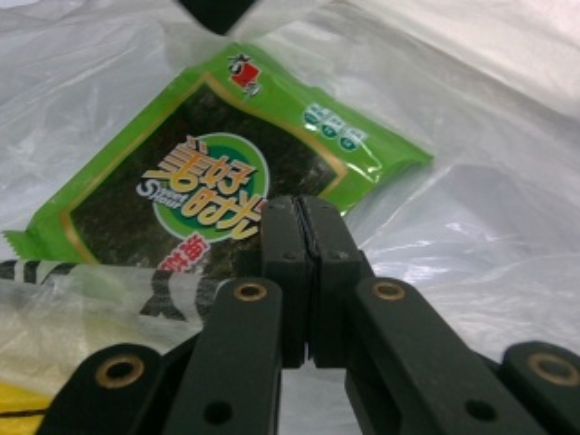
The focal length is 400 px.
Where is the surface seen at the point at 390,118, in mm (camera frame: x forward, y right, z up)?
(185, 46, 46)

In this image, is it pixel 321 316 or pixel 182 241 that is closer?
pixel 321 316

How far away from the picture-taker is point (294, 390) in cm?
13.6

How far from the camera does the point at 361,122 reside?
16.8 cm

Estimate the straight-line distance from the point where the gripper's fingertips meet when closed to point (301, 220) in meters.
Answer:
0.019

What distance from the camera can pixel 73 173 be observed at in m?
0.194

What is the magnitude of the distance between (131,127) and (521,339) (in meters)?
0.180

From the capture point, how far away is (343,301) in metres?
0.077

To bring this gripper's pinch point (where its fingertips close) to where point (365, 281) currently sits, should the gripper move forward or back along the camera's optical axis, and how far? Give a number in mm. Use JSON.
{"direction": "back", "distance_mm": 38}

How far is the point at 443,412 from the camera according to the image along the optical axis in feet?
0.152

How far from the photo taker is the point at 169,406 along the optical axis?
5.6cm

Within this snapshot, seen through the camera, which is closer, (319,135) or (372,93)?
(319,135)

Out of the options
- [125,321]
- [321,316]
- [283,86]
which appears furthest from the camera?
[283,86]

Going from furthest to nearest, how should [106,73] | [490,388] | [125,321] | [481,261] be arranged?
[106,73]
[481,261]
[125,321]
[490,388]

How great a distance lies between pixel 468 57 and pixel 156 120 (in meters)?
0.152

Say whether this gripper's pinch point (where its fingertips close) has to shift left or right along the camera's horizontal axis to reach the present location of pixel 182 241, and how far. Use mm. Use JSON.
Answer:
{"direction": "left", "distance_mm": 47}

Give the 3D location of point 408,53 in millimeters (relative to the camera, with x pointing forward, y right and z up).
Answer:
(196, 58, 81)

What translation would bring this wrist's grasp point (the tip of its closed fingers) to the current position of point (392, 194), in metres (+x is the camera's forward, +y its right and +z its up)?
(0.055, 0.039, 0.016)

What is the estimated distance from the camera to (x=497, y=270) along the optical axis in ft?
0.499

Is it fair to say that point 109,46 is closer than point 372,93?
No

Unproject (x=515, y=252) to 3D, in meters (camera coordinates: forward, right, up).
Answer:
(0.154, 0.086, -0.014)

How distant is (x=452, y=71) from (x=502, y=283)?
0.103m

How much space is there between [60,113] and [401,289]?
20.6 centimetres

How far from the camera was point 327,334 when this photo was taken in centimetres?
7.9

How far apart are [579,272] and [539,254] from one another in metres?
0.016

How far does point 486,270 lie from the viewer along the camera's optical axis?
0.153 m

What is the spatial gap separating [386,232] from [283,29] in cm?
12.3
